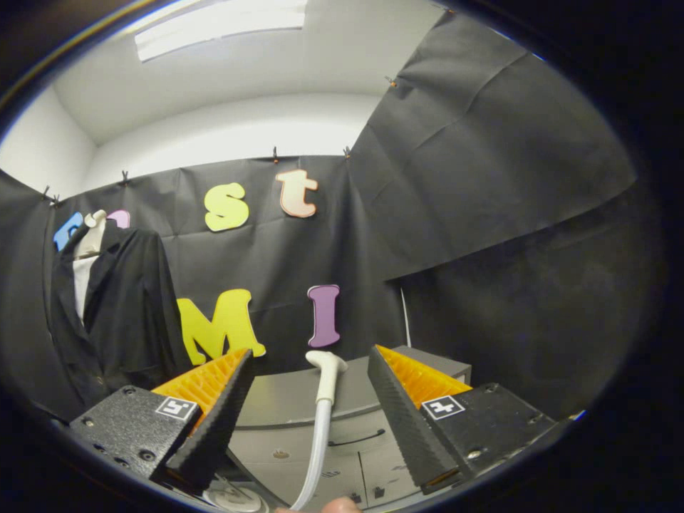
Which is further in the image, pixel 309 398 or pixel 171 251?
pixel 171 251

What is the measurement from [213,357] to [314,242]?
69.0cm

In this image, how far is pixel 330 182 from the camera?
1.09 meters

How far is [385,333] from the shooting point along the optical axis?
2.938 feet

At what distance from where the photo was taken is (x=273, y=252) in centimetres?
90.2

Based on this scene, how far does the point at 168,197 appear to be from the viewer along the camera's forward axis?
78.7 centimetres

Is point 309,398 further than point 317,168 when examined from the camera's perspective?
No

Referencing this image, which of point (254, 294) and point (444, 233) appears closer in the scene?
point (444, 233)

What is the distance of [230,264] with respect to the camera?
2.744 feet

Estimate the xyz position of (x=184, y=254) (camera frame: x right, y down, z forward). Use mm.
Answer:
(-618, -11, 752)

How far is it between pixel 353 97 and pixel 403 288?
2287mm

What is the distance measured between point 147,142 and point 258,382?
2209mm

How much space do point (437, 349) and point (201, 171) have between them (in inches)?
53.36

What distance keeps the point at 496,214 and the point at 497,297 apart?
24.8 centimetres

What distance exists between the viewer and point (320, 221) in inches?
40.00

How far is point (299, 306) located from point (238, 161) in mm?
863

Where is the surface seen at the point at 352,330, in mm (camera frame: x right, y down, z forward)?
(49, 358, 923)

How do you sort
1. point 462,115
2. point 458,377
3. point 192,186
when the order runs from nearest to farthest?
point 458,377 → point 462,115 → point 192,186

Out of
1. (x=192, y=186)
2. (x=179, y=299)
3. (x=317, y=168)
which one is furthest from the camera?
(x=317, y=168)

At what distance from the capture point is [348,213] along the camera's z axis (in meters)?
1.05

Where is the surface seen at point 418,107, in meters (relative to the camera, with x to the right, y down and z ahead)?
(0.271, -0.554, 0.563)

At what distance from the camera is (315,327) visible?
0.89 metres

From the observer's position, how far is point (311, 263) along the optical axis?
95.4cm
